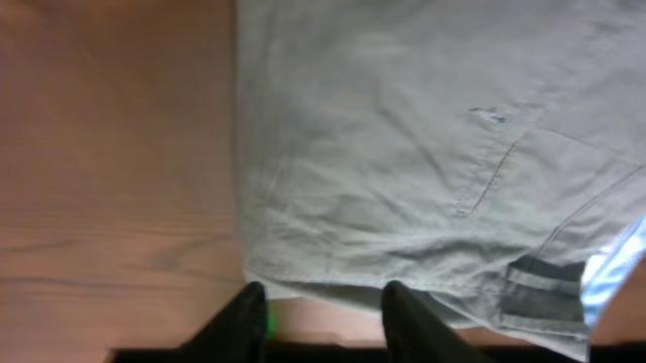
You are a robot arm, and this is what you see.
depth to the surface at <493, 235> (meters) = 0.231
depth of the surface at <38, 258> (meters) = 0.316
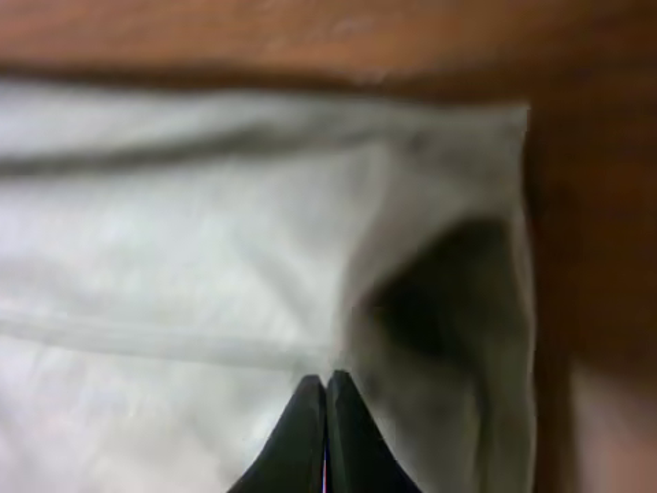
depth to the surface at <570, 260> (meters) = 0.087
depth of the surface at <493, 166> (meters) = 0.087
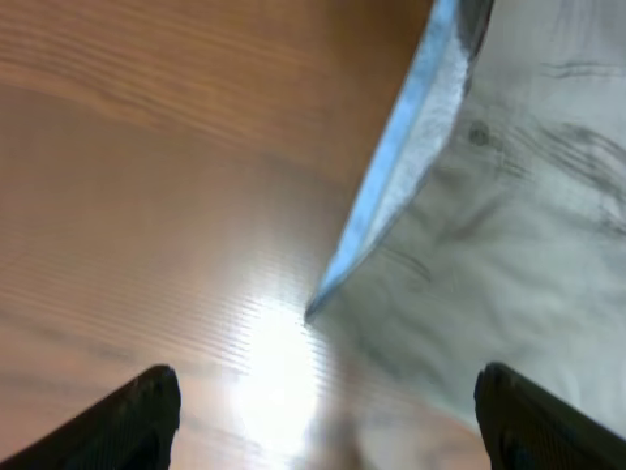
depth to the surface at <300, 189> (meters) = 0.334
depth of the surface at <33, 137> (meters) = 0.336
